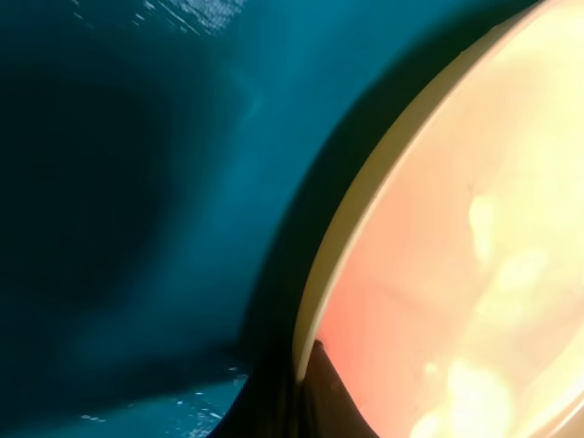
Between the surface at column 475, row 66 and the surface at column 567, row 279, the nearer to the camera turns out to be the surface at column 475, row 66.
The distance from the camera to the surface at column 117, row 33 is 0.062 meters.
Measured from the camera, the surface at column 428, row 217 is 0.102 meters away.
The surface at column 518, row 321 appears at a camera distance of 0.135 meters.
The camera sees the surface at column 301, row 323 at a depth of 0.090 meters.
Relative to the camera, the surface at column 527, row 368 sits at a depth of 0.145 meters.
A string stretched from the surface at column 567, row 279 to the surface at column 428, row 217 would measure 0.076 meters.
